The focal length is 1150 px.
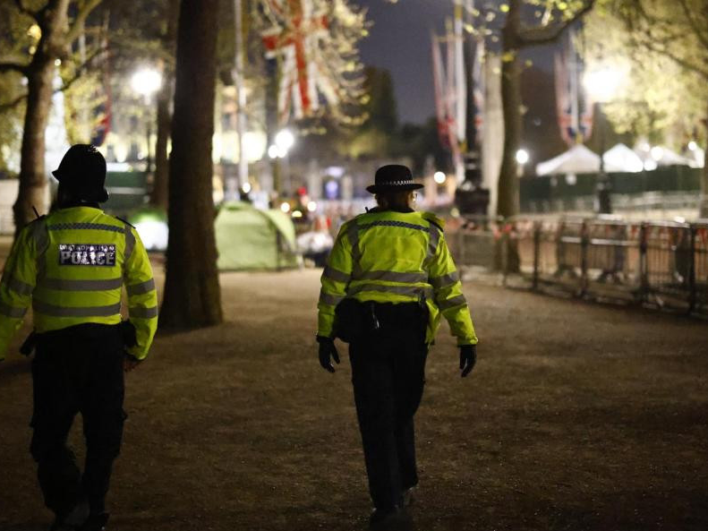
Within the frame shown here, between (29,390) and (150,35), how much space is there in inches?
1298

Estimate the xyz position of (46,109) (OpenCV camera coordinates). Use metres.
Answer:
(-6.40, -3.24, 24.01)

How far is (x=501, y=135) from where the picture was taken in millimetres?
26798

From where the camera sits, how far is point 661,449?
7.45 meters

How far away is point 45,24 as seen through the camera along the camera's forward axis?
22.7 m

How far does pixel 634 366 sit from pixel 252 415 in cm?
413

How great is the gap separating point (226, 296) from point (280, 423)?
35.2 ft

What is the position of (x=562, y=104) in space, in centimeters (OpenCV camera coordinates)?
(1217, -940, 6663)

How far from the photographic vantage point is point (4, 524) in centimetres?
600

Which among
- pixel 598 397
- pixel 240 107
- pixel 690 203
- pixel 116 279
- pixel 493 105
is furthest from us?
pixel 690 203

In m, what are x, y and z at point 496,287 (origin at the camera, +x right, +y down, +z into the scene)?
(2.66, 0.42, 21.41)

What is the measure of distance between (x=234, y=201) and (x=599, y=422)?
1811cm

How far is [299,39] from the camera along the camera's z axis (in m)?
22.1

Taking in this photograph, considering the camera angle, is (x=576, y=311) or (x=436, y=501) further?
(x=576, y=311)

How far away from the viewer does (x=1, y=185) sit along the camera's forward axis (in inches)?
1847

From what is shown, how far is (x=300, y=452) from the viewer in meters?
7.66

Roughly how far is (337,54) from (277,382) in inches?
644

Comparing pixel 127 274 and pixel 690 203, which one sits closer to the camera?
pixel 127 274

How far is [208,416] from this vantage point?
9.04m

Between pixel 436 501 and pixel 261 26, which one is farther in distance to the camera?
pixel 261 26

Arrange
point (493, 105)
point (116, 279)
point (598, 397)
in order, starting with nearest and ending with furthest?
point (116, 279), point (598, 397), point (493, 105)

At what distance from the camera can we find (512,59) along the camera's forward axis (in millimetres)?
23333

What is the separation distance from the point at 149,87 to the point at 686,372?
2471 cm
